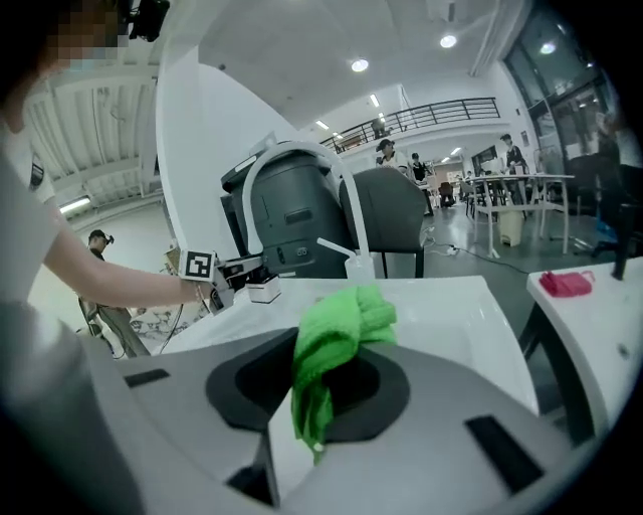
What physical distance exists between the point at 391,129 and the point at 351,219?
17.995 ft

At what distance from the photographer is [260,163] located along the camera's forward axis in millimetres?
232

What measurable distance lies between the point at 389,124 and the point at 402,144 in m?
0.842

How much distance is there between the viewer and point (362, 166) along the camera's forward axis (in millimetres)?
4665

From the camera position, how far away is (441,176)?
12.256 feet

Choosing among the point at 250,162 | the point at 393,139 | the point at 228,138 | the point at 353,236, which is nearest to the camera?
the point at 250,162

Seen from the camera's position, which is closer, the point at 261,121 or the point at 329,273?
the point at 329,273

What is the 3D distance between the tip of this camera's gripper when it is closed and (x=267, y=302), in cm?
30.8

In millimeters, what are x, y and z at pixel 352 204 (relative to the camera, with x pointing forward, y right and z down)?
(248, 65, -89)

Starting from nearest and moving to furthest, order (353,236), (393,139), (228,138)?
1. (353,236)
2. (228,138)
3. (393,139)

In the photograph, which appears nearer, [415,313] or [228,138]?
[415,313]

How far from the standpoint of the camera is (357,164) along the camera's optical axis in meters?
4.718

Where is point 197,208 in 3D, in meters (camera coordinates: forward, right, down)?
(0.600, -0.553, -0.227)

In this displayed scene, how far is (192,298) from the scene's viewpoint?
0.272 metres

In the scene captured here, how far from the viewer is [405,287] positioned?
294 mm

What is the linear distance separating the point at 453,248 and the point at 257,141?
305.0 centimetres

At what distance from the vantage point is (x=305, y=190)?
2.039 feet

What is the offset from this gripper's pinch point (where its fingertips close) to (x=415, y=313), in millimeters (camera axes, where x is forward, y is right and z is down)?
(120, 184, 46)

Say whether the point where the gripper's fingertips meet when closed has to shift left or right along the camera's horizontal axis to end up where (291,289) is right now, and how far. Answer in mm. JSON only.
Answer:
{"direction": "left", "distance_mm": 62}

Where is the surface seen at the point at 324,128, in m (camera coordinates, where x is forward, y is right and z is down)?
(4.699, 0.383, -4.812)

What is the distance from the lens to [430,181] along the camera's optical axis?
3.729 m

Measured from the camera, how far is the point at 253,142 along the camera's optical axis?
1823 mm

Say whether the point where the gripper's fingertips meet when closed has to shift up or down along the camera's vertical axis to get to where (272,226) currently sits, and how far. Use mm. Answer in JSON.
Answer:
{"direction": "up", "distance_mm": 193}

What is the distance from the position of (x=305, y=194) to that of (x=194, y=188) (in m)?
0.545

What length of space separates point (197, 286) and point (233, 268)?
0.298 ft

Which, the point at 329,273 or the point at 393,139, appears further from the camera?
the point at 393,139

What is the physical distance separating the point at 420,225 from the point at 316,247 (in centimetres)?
49.1
